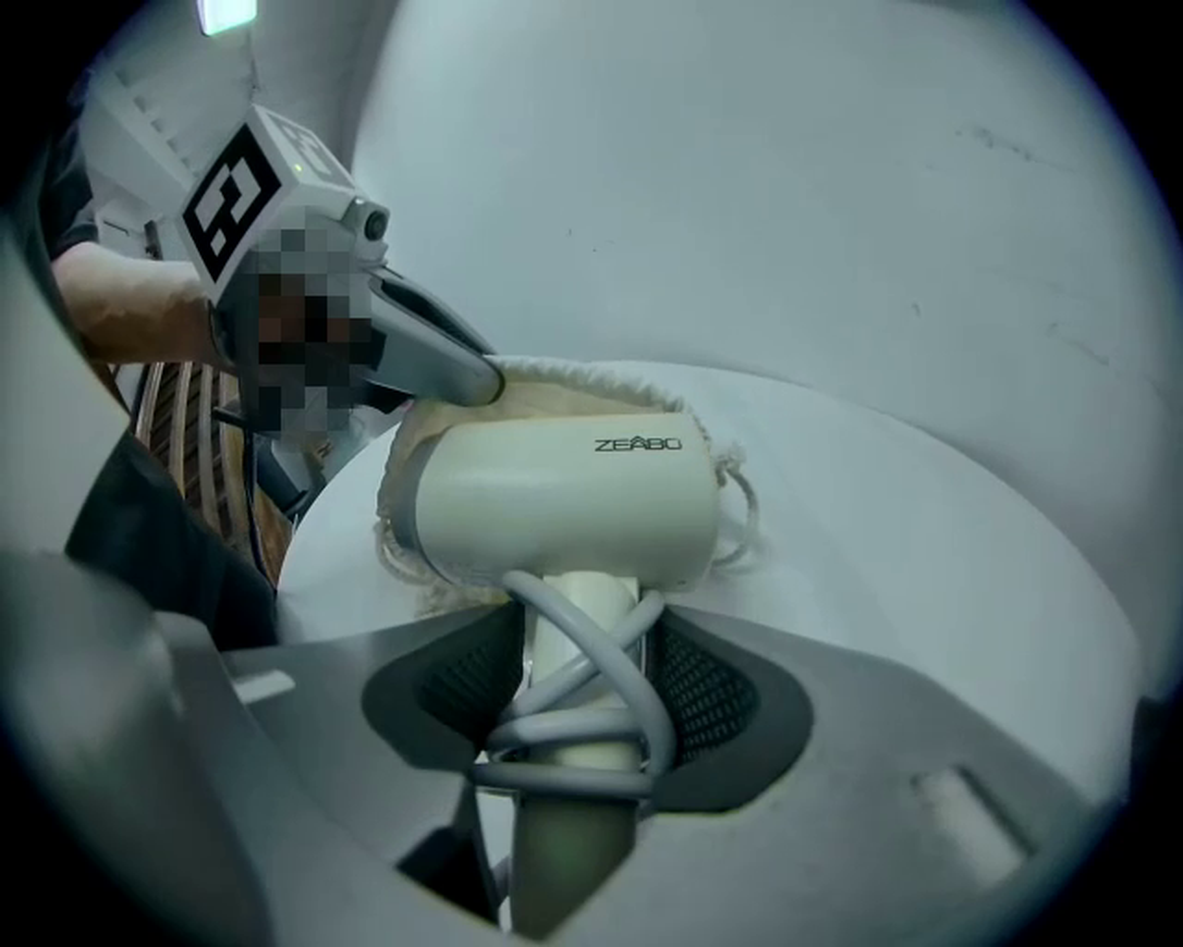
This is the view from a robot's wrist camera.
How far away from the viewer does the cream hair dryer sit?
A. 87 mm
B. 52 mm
A. 87 mm
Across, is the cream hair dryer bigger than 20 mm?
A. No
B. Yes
B. Yes
